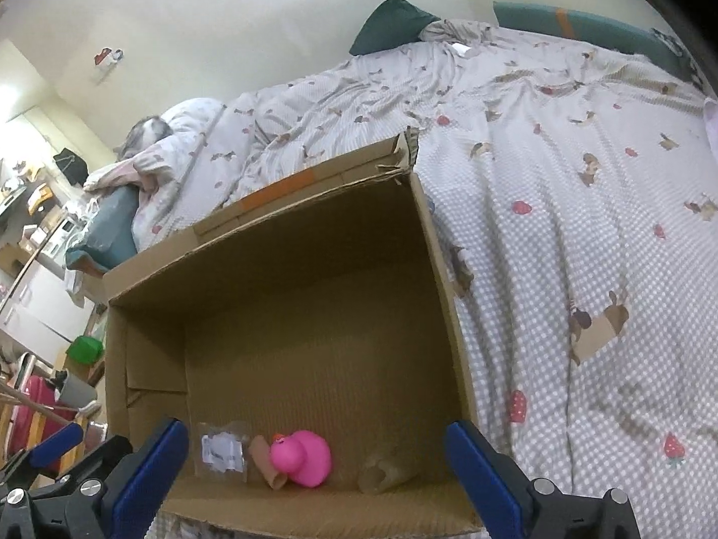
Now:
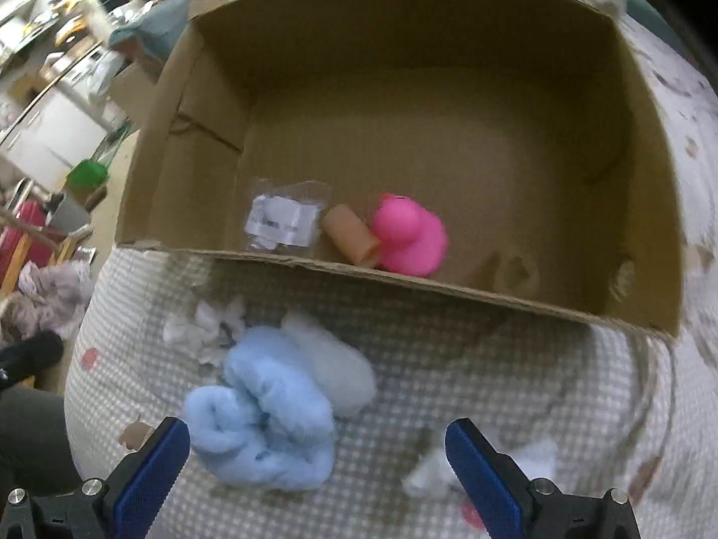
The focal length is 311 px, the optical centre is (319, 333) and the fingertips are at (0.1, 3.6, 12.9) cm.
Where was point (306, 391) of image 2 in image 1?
out of view
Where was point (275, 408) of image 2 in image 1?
out of view
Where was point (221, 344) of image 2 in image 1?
out of view
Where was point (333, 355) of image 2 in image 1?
out of view
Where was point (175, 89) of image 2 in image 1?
[119, 371]
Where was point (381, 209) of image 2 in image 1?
[273, 451]
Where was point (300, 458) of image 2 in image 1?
out of view
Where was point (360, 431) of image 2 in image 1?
out of view
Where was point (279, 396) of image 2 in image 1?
out of view
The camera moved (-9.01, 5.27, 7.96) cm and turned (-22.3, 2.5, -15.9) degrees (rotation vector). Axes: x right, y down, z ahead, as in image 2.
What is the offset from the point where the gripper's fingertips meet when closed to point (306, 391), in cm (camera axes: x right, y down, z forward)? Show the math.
Match in image 1: out of view, so can't triangulate
Estimated depth ≈ 12.4 cm
Right of the camera = (x - centre x) × depth / focal length = (306 - 319) × 12.4 / 311 = -0.5 cm
Down from the camera = (y - centre y) × depth / focal length = (391 - 333) × 12.4 / 311 = 2.3 cm
From the fingertips = (right, down, depth) - fingertips = (-0.5, 2.3, 12.4) - (0.1, 3.6, 12.9) = (-0.6, -1.3, -0.5) cm
Between the fingers? maybe
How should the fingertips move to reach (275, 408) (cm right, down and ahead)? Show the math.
Match in image 1: out of view, so can't triangulate
Estimated depth ≈ 12.7 cm
Right of the camera = (x - centre x) × depth / focal length = (275 - 319) × 12.7 / 311 = -1.8 cm
Down from the camera = (y - centre y) × depth / focal length = (408 - 333) × 12.7 / 311 = 3.1 cm
From the fingertips = (right, down, depth) - fingertips = (-1.8, 3.1, 12.7) - (0.1, 3.6, 12.9) = (-1.9, -0.5, -0.2) cm
Between the fingers? yes
